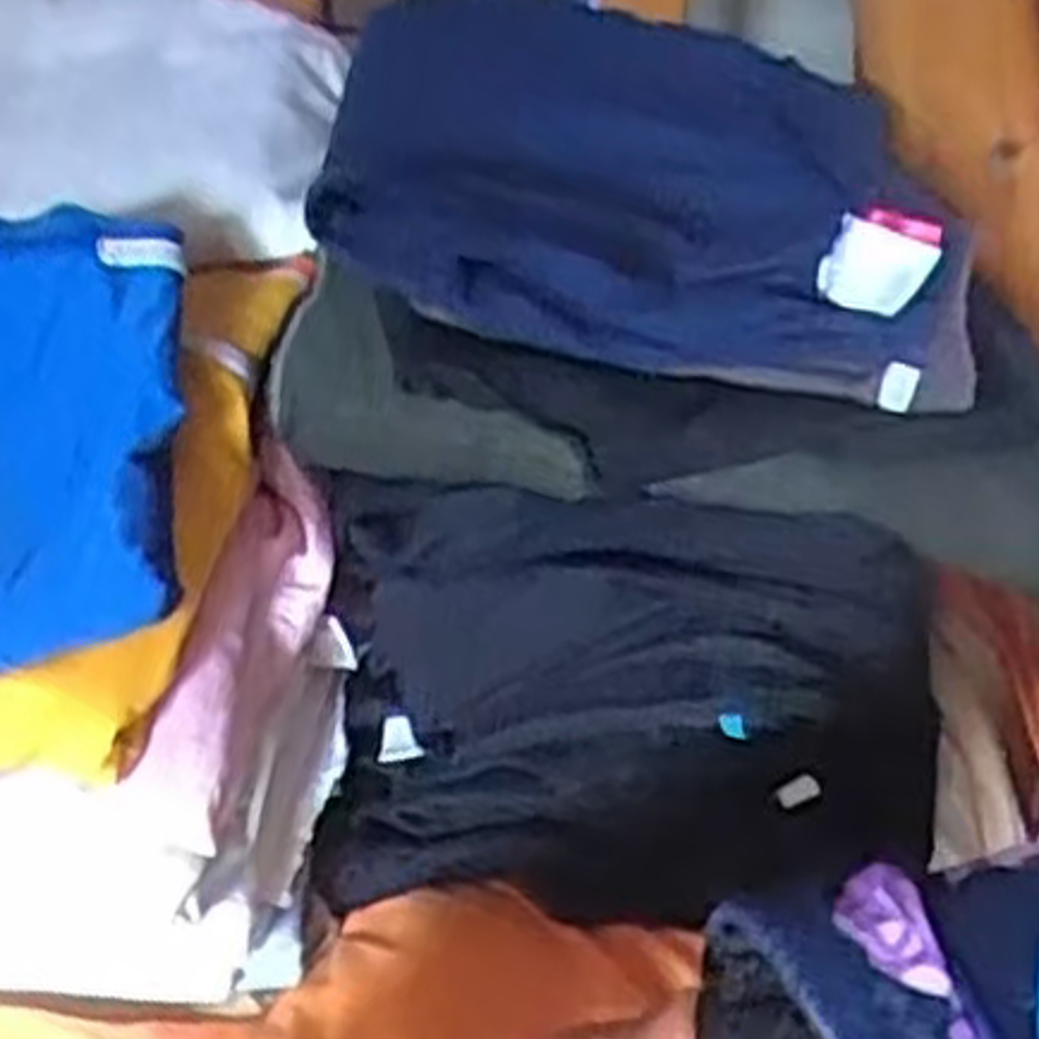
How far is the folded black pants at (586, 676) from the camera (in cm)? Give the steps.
Opposite edges: (347, 699), (934, 699)
True span: about 18.9 cm
Apparent span = 934 - 347 = 587 px
Focal length: about 1610 px
Distance from the camera = focal length * true span / apparent span = 1610 * 18.9 / 587 = 51.8 cm
